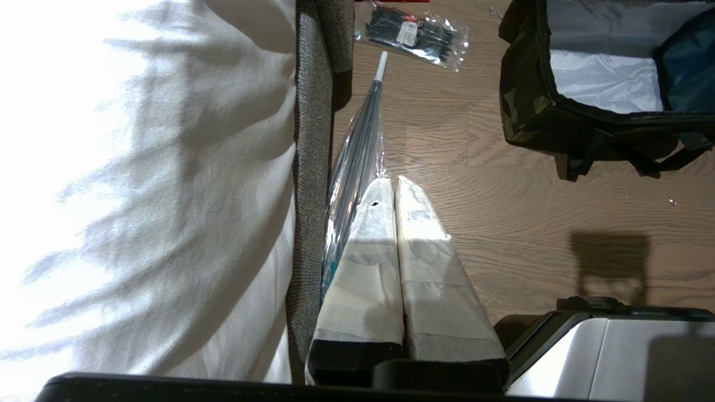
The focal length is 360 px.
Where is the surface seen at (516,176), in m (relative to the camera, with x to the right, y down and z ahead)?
(0.303, -0.061, 0.683)

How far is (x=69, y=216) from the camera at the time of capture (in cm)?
13.4

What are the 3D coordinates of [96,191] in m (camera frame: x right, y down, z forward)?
(-0.102, -0.007, 0.141)

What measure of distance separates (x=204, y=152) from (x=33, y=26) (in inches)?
3.23

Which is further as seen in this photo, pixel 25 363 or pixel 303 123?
pixel 303 123

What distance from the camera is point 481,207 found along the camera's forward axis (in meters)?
0.68

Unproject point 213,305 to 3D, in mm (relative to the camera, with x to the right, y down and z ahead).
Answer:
(-81, 55, 204)

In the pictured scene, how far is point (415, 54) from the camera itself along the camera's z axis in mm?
725

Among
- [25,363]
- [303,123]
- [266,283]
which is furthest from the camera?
[303,123]

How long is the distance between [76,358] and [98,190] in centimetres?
6.3

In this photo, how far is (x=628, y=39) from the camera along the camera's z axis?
2.180ft

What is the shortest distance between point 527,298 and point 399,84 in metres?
0.47

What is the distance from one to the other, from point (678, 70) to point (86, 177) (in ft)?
2.96

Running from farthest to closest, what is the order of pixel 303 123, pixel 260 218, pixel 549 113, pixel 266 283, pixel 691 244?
1. pixel 691 244
2. pixel 549 113
3. pixel 303 123
4. pixel 266 283
5. pixel 260 218

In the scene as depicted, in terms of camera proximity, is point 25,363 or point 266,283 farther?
point 266,283

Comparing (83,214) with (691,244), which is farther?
(691,244)

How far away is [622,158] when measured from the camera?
67.5 cm

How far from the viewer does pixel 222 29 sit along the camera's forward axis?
209 millimetres

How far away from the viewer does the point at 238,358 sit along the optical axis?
0.23m

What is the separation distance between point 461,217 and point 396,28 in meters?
0.41

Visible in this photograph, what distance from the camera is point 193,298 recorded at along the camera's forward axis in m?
0.18

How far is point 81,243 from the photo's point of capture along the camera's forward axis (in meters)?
0.14

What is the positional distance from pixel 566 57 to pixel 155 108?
79.1 centimetres
